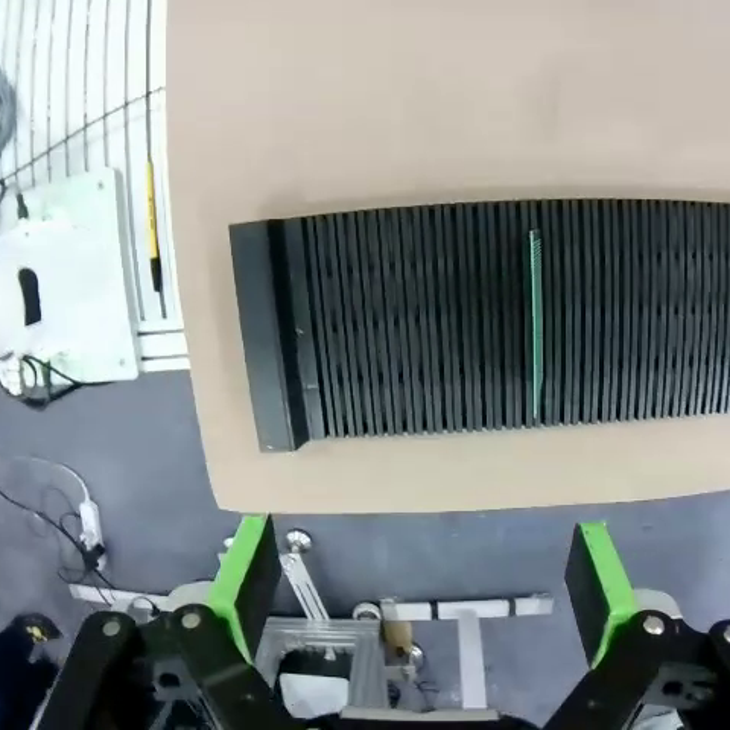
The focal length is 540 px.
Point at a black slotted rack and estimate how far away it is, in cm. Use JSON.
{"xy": [385, 320], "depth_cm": 41.0}
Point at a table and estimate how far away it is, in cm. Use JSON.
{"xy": [491, 92], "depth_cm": 37.9}
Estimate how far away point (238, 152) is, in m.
0.394
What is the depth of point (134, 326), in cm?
56.7
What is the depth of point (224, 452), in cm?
46.6
